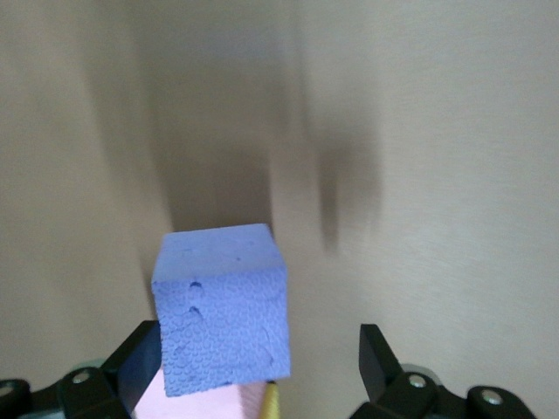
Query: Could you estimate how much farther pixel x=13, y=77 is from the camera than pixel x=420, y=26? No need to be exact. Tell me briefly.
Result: Roughly 4 centimetres.
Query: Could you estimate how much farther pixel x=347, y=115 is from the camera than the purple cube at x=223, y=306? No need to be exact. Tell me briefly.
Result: Roughly 5 centimetres.
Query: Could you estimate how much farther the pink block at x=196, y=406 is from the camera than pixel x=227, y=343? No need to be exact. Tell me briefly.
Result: Roughly 5 centimetres.
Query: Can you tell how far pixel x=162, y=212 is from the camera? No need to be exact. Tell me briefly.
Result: 21 centimetres from the camera.
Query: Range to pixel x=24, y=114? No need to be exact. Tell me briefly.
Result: Close to 21 centimetres.
